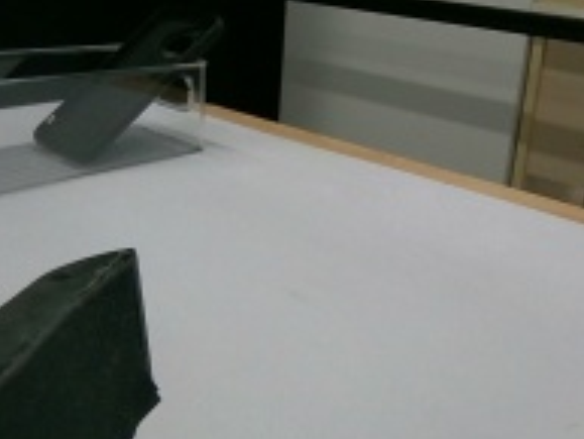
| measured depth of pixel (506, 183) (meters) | 1.59 |
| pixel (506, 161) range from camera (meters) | 1.57 |
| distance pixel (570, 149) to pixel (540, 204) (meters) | 1.06 |
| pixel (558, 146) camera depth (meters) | 1.50 |
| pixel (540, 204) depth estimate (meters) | 0.54 |
